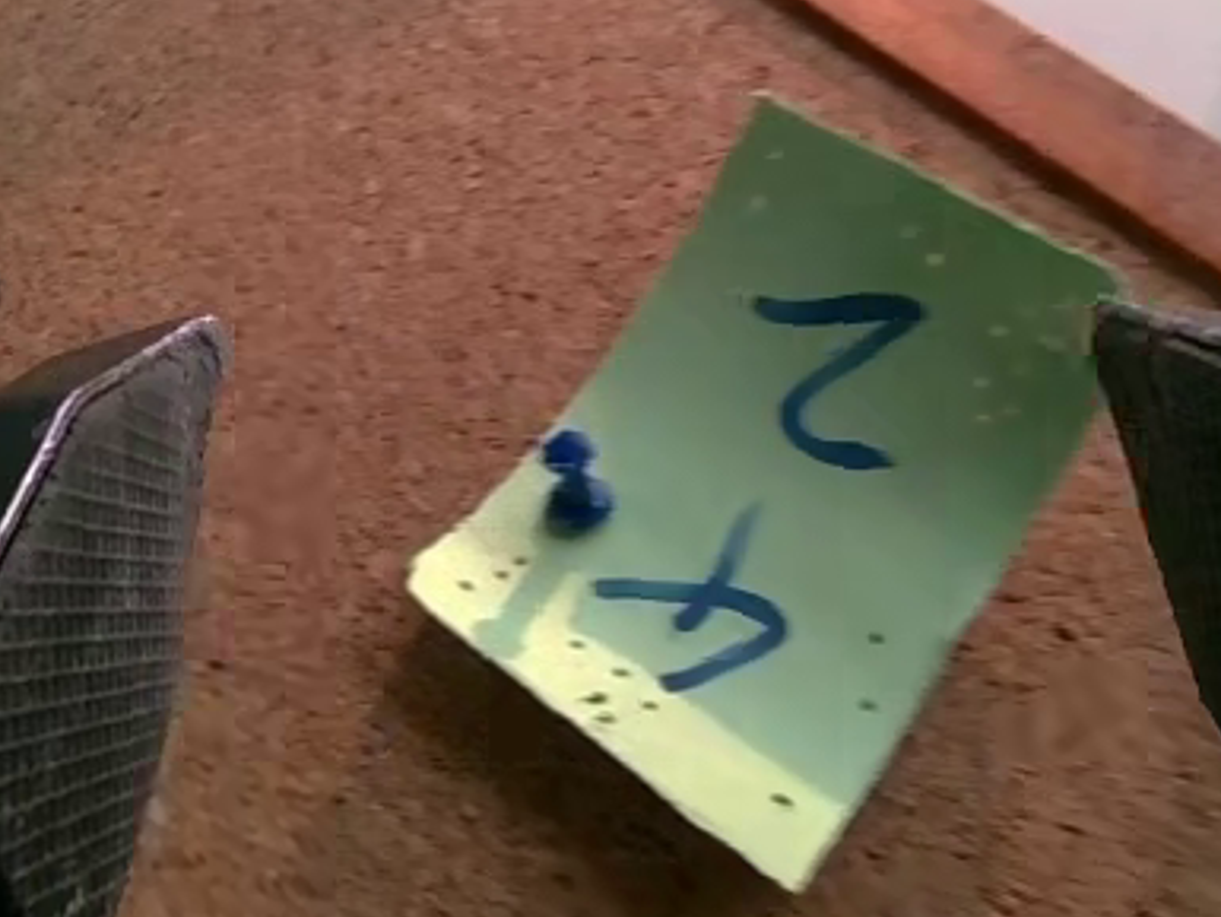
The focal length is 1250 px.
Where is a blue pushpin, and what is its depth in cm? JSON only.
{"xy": [578, 509], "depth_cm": 14.1}
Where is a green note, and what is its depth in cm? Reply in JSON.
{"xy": [746, 636], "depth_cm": 13.2}
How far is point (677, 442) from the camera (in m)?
0.145
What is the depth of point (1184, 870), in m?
0.117
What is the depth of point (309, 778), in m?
0.130
